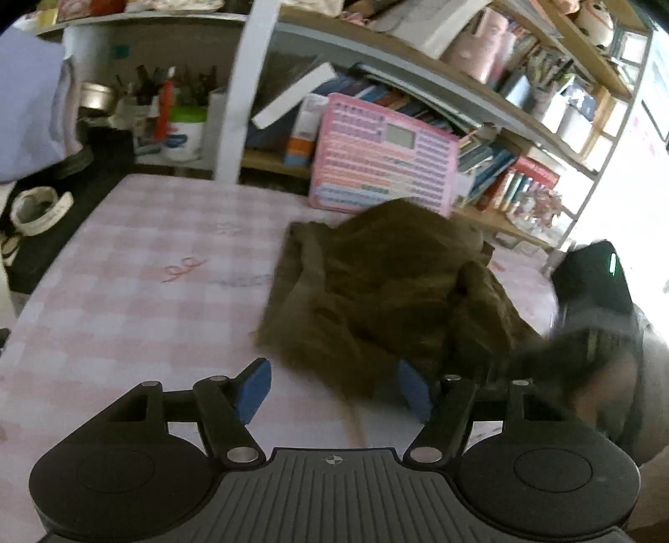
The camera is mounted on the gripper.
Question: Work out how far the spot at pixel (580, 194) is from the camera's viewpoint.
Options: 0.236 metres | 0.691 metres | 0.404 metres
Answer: 0.691 metres

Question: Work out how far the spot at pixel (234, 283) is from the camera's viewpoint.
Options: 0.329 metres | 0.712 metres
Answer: 0.329 metres

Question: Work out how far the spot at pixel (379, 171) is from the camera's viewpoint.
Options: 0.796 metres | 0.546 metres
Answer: 0.546 metres

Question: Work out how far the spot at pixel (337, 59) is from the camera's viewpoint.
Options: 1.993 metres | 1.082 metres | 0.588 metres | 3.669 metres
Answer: 0.588 metres

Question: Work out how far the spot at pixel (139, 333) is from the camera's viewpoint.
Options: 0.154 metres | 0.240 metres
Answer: 0.240 metres

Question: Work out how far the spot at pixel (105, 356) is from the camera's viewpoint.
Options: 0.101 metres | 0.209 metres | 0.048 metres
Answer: 0.209 metres

